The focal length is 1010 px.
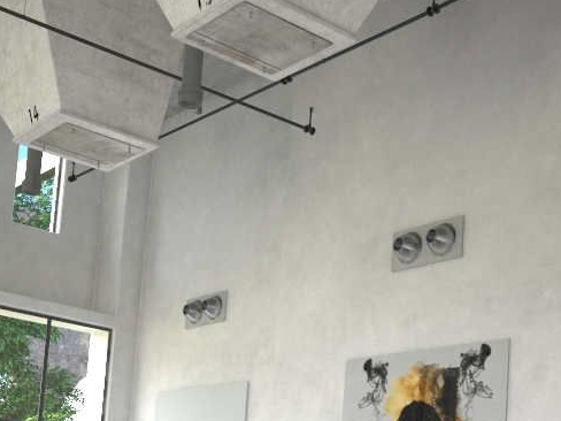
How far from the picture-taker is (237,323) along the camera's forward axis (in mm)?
14609

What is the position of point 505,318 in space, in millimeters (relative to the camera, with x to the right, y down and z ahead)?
(2280, 1087, 10352)

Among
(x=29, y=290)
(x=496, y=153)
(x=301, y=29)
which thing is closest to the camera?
(x=301, y=29)

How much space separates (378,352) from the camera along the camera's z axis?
11599 millimetres

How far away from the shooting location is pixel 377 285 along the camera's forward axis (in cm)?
1191

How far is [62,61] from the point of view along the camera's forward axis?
10.7m

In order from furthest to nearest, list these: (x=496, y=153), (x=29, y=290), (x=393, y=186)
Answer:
(x=29, y=290)
(x=393, y=186)
(x=496, y=153)

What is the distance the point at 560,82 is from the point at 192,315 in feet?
22.3

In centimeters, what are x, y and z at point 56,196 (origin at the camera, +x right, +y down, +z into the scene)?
(-379, -24, 1736)

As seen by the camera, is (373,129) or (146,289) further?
(146,289)

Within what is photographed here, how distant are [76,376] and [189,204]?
2408cm

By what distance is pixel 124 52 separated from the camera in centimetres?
1126

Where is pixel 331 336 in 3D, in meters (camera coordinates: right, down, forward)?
(0.63, 1.51, 12.29)

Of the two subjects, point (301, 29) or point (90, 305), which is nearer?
point (301, 29)

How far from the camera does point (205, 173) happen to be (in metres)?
16.3

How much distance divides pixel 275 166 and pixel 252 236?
3.40ft

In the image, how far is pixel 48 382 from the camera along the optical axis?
37.9 m

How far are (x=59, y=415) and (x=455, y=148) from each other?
89.6 ft

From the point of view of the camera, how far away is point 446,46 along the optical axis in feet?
39.7

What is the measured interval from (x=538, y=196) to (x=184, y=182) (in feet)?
24.4

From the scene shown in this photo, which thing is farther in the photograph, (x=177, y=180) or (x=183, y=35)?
(x=177, y=180)

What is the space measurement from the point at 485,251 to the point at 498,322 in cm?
81

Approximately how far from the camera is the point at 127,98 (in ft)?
36.6
